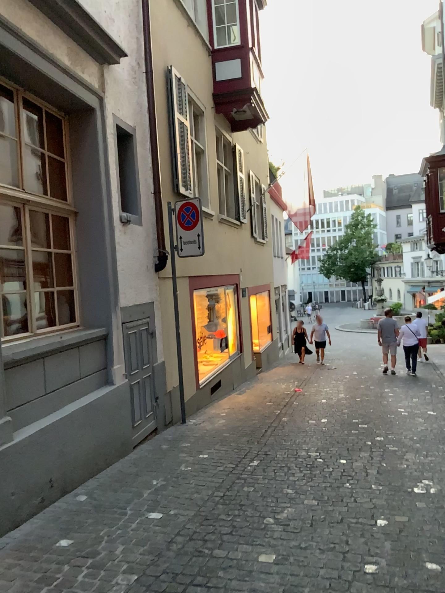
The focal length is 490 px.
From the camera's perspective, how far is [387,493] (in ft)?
13.1

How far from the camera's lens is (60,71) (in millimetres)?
4418

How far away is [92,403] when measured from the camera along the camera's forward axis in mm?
4672

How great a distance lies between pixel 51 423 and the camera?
13.0ft

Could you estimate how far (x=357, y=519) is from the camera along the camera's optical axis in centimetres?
352

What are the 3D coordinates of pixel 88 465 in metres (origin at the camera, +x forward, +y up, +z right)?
(4.53, -1.61, -1.22)

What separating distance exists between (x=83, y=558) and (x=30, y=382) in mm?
1406

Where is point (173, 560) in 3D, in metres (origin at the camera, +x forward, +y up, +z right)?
(3.02, -1.65, -0.29)

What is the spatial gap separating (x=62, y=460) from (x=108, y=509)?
603mm

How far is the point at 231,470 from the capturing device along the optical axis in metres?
4.69

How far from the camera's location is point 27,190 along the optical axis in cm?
468

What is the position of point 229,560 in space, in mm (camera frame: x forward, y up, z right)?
(2994, -1639, 48)

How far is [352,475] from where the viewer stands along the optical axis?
14.6 ft

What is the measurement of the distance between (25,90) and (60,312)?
6.93 ft

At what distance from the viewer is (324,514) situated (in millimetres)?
3607
